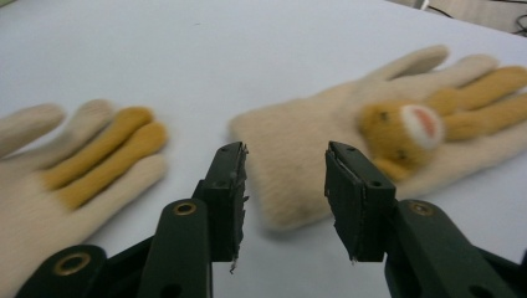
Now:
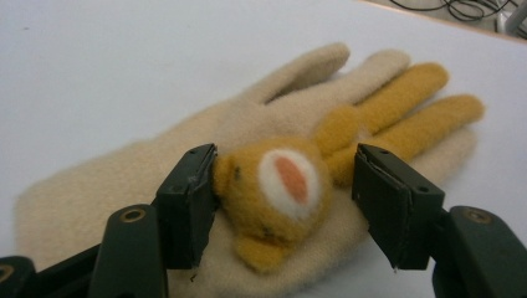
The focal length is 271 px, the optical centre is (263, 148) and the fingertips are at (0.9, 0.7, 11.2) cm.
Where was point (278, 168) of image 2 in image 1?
[417, 114]
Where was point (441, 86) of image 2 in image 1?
[525, 83]
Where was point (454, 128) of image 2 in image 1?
out of view
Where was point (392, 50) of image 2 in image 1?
[482, 55]
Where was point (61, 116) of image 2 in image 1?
[231, 80]
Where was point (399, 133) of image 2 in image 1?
[489, 111]
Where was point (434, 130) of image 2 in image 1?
[519, 111]
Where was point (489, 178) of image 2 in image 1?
out of view
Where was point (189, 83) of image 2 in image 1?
[318, 67]
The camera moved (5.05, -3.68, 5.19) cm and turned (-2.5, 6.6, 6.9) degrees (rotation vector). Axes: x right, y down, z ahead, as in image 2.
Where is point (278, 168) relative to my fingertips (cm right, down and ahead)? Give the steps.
In image 1: (417, 114)
Lens distortion: small
With the camera's turn undone = (417, 114) rotated by (2.5, -6.6, -6.9) degrees = (374, 89)
Shift in x = 374 - 278 = 96 px
Pixels from centre = 374 - 263 = 111 px
Depth = (focal length * move right - pixels from centre * move ahead) / shift = (271 * 5.05 - 111 * 5.19) / 96 = (1368.55 - 576.09) / 96 = 792.46 / 96 = 8.3 cm
Right of the camera = (x - centre x) * depth / focal length = (278 - 263) * 8.3 / 271 = 0.5 cm
Down from the camera = (y - centre y) * depth / focal length = (168 - 148) * 8.3 / 271 = 0.6 cm
Offset = (right, down, depth) - fingertips = (0.5, 0.6, 8.3) - (0.9, 0.7, 11.2) = (-0.4, -0.1, -2.9) cm
Would closing now pinch that exact spot? maybe
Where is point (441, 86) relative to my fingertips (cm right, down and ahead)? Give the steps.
In image 1: (525, 83)
Lens distortion: small
With the camera's turn undone = (525, 83) rotated by (2.5, -6.6, -6.9) degrees = (464, 50)
Shift in y = 50 - 86 = -36 px
Pixels from centre = 50 - 148 = -98 px
Depth = (focal length * move down - pixels from centre * move ahead) / shift = (271 * (-3.68) - (-98) * 5.19) / (-36) = (-997.28 - (-508.62)) / (-36) = -488.66 / (-36) = 13.6 cm
Right of the camera ≈ 9.1 cm
Down from the camera ≈ -3.2 cm
Offset = (right, down, depth) - fingertips = (9.1, -3.2, 13.6) - (0.9, 0.7, 11.2) = (8.2, -3.9, 2.4) cm
Would closing now pinch that exact spot? no
